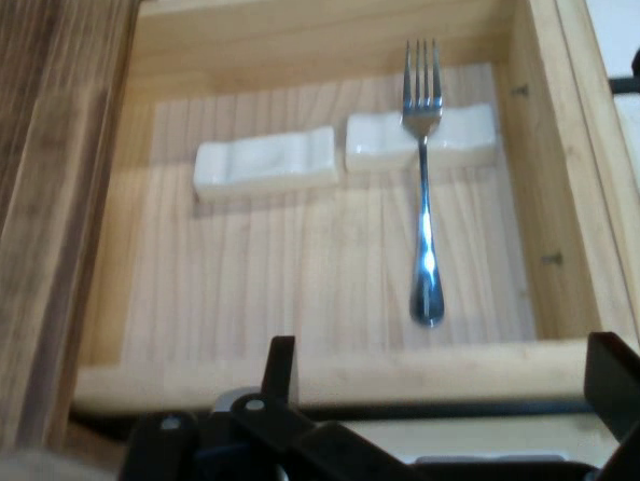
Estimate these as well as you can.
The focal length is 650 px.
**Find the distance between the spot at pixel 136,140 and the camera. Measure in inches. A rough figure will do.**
21

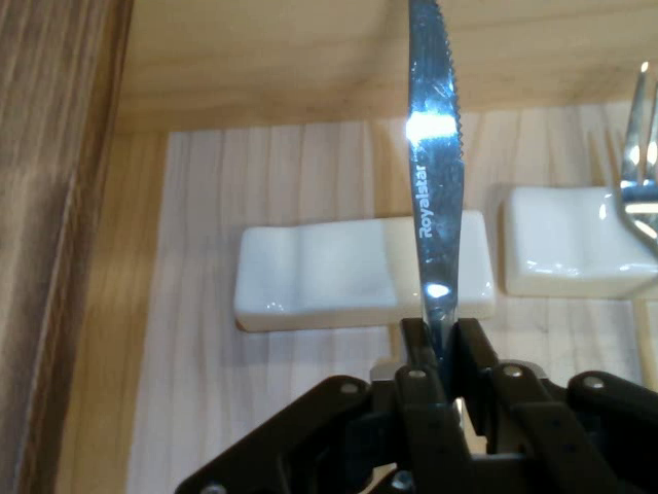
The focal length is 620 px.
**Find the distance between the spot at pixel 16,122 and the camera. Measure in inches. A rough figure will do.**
7

